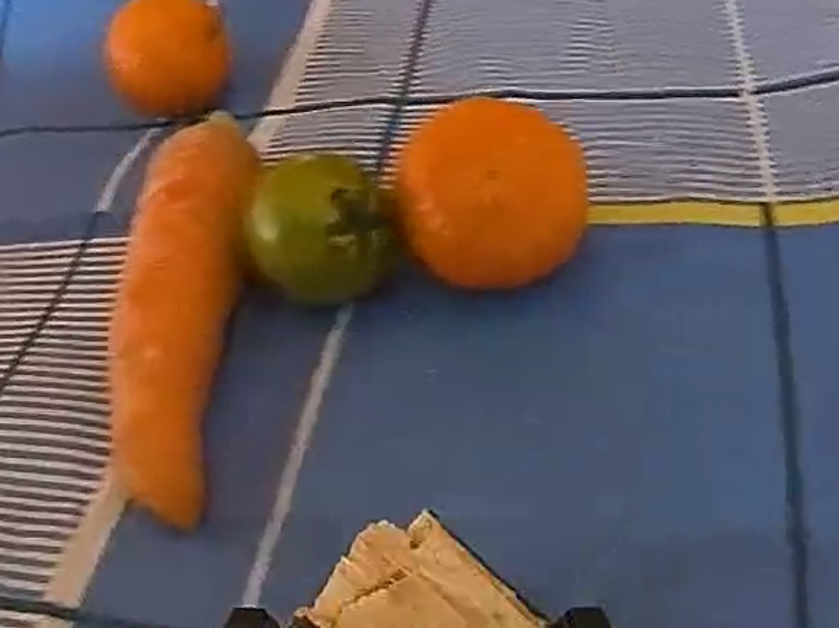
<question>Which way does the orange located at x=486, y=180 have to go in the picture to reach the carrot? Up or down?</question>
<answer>down</answer>
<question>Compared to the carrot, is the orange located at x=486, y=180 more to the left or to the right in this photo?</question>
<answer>right</answer>
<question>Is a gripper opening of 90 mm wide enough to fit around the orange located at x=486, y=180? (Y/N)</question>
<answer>Y</answer>
